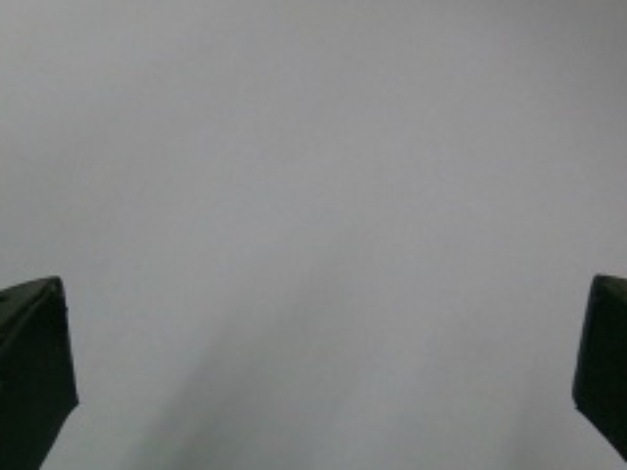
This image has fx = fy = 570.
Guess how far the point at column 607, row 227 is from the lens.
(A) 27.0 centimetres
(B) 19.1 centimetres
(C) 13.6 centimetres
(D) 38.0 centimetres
B
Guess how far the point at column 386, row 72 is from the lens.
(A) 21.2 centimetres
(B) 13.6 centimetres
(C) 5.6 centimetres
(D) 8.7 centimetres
A
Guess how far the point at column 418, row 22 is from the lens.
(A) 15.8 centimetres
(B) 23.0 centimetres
B
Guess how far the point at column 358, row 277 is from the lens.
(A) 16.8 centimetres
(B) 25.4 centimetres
A
